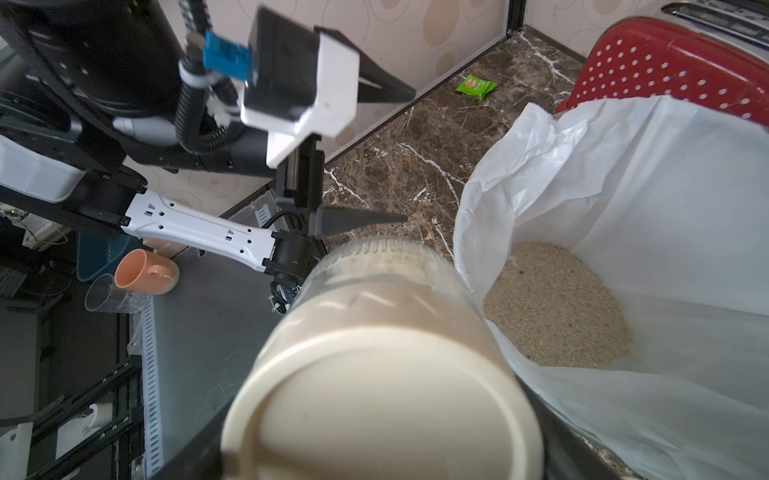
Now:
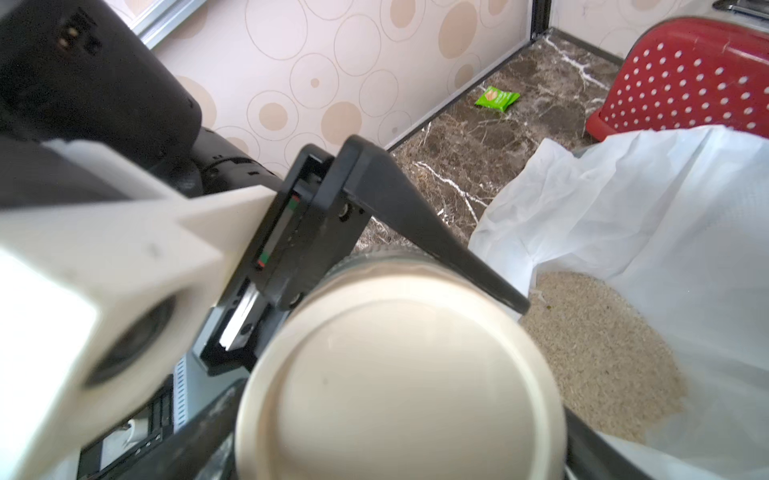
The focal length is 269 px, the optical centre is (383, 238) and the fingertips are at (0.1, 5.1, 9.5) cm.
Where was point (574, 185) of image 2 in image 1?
[552, 142]
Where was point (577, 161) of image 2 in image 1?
[556, 122]
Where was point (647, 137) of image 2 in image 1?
[612, 103]
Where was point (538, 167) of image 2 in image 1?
[522, 127]
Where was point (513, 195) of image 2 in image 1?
[498, 154]
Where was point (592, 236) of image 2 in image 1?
[563, 194]
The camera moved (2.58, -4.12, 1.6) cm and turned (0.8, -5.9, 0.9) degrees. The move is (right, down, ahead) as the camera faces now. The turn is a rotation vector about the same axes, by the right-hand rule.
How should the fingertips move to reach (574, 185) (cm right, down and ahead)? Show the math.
Same point in image 1: (552, 142)
Lens distortion: small, but non-square pixels can throw off triangulation
Depth by eye: about 21.0 cm
Right of the camera: about 15.0 cm
Down from the camera: about -3.9 cm
From the fingertips = (right, down, depth) - fingertips = (15.0, -3.9, 21.0) - (0.1, 5.1, 9.5) = (14.9, -9.0, 11.5) cm
Would closing now pinch that exact spot? no
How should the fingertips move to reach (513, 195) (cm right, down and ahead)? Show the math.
Same point in image 1: (498, 154)
Lens distortion: small, but non-square pixels can throw off triangulation
Depth by eye: about 22.0 cm
Right of the camera: about 10.6 cm
Down from the camera: about -3.3 cm
From the fingertips = (right, down, depth) - fingertips = (10.6, -3.3, 22.0) - (0.1, 5.1, 9.5) = (10.5, -8.4, 12.5) cm
Would closing now pinch that exact spot? no
